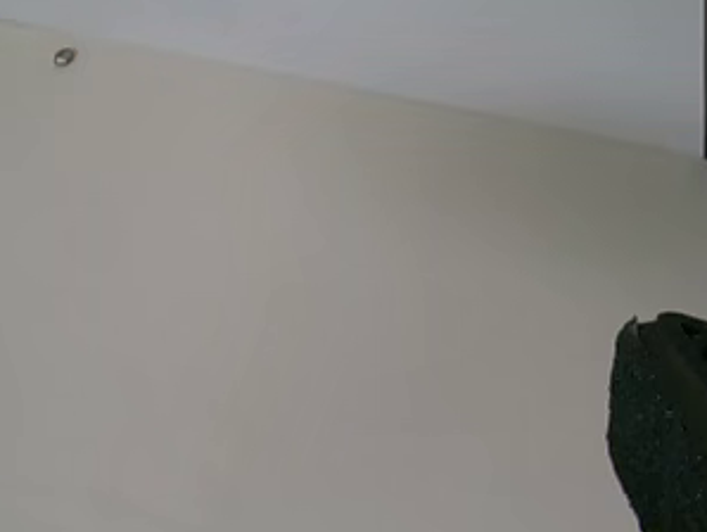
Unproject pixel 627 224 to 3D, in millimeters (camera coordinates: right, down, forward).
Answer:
(128, -19, 434)

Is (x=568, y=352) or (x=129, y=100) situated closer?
(x=568, y=352)

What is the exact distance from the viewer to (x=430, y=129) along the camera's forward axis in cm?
49.3

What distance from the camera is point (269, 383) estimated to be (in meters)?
0.452

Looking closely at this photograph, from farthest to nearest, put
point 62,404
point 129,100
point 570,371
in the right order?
point 129,100
point 62,404
point 570,371

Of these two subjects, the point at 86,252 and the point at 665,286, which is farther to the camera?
the point at 86,252

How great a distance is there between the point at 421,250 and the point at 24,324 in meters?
0.226

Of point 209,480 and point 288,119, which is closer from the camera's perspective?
point 209,480

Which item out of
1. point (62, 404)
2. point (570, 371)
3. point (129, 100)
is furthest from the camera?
point (129, 100)

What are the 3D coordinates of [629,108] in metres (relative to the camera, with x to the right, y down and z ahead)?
(0.128, -0.073, 0.430)

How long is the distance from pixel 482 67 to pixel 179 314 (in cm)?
19.8

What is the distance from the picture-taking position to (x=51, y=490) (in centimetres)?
46.1

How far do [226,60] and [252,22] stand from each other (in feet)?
0.172

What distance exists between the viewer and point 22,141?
584 mm

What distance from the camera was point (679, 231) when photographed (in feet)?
1.391

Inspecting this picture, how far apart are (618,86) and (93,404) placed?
0.983 ft

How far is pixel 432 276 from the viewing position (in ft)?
1.485

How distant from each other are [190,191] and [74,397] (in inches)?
5.08

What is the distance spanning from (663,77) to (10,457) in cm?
36.6

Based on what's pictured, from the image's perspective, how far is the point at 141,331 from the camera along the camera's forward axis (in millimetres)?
490

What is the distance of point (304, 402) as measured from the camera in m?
0.442

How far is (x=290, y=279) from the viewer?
477 mm

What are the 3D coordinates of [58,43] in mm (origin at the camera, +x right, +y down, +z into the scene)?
(-194, -146, 617)
